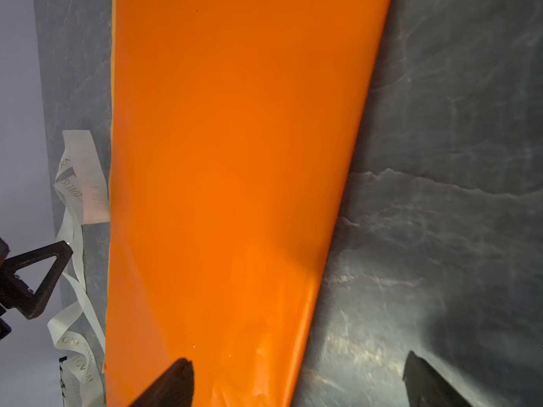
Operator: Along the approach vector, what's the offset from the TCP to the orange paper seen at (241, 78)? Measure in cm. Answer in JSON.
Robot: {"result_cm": 10.0}
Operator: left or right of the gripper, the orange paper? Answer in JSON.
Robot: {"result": "left"}
